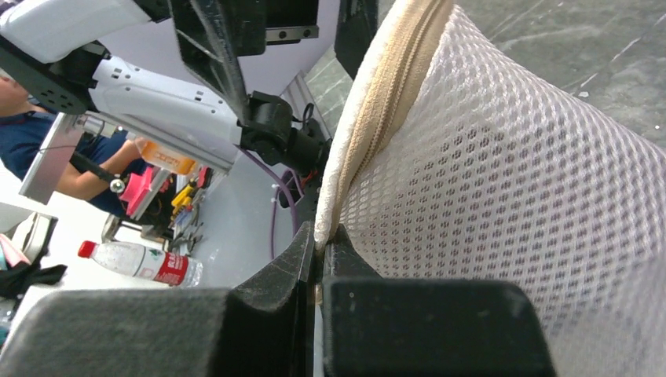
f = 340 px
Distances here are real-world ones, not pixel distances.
Operator: Kindly provide the distance between pixel (445, 104) and pixel (180, 272).
Robot: About 73.1 cm
Operator: Depth reading at pixel (180, 272)?
Robot: About 71.6 cm
Operator: What is the distance between the camera and pixel (316, 263)?
Robot: About 9.5 cm
Operator: Is pixel (284, 338) farther from the camera than pixel (445, 104)? (yes/no)
Robot: No
Operator: I'd like to know which is nearer the camera: pixel (410, 170) or pixel (155, 221).
Robot: Pixel (410, 170)
Operator: Can you tell how far pixel (122, 19) is from the camera?
Robot: About 33.0 cm
